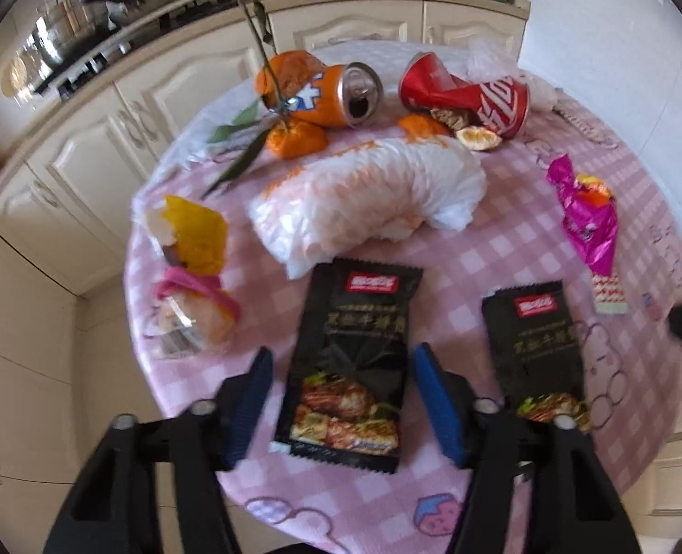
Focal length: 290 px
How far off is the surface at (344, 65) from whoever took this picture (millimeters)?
165 mm

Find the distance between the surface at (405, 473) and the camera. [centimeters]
9.8 cm

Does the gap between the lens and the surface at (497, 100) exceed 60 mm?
yes

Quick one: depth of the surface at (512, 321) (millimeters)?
121 mm

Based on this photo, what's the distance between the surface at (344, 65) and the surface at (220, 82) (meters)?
0.596 m

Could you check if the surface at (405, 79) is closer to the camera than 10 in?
yes

